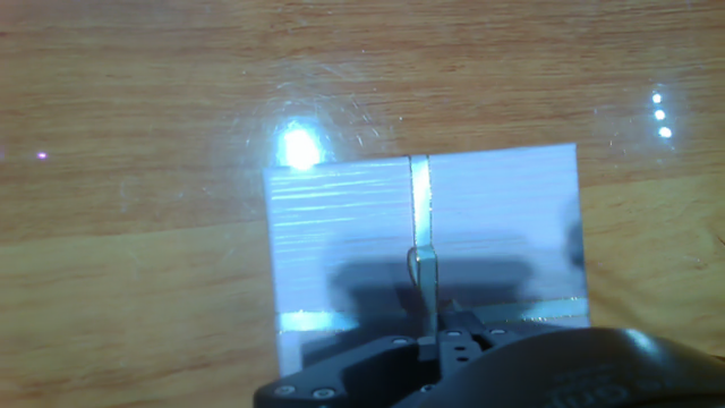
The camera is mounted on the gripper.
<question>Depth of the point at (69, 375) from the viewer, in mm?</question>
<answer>Approximately 299 mm</answer>
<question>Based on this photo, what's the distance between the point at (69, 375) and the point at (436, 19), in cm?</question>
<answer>Approximately 30.5 cm</answer>
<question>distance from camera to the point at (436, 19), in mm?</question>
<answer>Approximately 320 mm</answer>
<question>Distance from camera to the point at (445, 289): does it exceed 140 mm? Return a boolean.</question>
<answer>True</answer>
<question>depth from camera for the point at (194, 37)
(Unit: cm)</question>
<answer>Approximately 30.6 cm</answer>
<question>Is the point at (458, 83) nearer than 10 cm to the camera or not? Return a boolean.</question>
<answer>False</answer>
